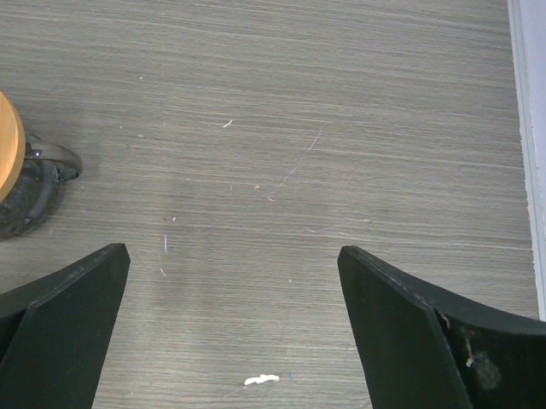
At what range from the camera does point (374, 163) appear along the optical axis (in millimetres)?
400

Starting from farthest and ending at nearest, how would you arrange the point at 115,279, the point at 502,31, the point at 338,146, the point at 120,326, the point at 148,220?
1. the point at 502,31
2. the point at 338,146
3. the point at 148,220
4. the point at 120,326
5. the point at 115,279

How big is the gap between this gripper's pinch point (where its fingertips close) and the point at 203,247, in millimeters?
204

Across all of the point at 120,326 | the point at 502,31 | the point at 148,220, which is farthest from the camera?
the point at 502,31

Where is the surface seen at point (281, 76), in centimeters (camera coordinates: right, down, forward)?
(0.9, -13.9, 40.3)

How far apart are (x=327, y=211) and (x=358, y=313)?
0.819 feet

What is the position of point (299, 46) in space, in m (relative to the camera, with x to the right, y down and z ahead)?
(0.029, -0.176, 0.416)

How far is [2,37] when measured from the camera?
1.157 feet

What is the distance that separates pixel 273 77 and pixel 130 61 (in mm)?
152

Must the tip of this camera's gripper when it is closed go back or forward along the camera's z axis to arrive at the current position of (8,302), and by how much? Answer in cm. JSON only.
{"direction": "back", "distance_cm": 6.7}

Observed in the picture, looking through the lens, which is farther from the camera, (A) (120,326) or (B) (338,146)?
(B) (338,146)

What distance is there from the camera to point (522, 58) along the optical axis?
1.544 feet

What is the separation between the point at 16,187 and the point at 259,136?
225mm

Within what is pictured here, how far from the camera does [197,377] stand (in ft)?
1.046

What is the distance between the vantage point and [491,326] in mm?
70

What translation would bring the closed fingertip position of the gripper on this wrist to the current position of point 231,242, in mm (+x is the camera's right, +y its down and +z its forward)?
(-23, 17, 204)

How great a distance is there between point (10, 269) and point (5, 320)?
0.990ft

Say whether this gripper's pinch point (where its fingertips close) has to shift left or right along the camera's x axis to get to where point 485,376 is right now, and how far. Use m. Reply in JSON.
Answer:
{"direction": "right", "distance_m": 0.054}

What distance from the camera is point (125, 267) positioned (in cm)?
14.7

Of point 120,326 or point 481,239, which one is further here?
point 481,239

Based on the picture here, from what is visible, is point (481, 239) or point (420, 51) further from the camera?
point (420, 51)

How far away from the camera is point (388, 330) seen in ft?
0.348

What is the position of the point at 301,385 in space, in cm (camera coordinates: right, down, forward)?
(2.5, 16.4, 33.5)

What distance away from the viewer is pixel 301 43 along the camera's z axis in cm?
41.7

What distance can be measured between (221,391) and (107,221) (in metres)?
0.187

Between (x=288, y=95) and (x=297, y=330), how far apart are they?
24.0 cm

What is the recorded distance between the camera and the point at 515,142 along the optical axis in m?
0.440
